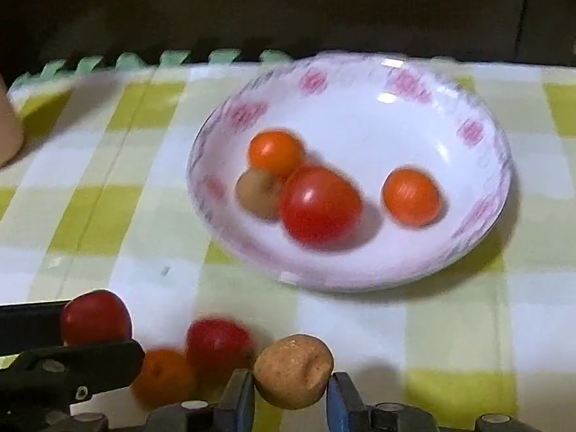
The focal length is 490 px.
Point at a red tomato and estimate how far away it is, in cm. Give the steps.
Position in the image: (321, 206)
Edge pixels: (289, 177), (346, 234)
Size in pixels = √((346 - 289)² + (234 - 177)²) = 81 px
Actual size ≈ 4.1 cm
Depth = focal length × actual size / size in pixels = 490 × 4.1 / 81 = 24.8 cm
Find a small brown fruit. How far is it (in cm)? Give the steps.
Position in the image: (295, 366)
Edge pixels: (277, 406), (306, 335)
Size in pixels = √((306 - 277)² + (406 - 335)²) = 77 px
Actual size ≈ 2.3 cm
Depth = focal length × actual size / size in pixels = 490 × 2.3 / 77 = 14.6 cm
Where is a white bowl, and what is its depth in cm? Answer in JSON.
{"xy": [368, 115], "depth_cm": 31.0}
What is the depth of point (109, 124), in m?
0.35
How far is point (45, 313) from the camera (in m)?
0.17
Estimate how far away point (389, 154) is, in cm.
29.3
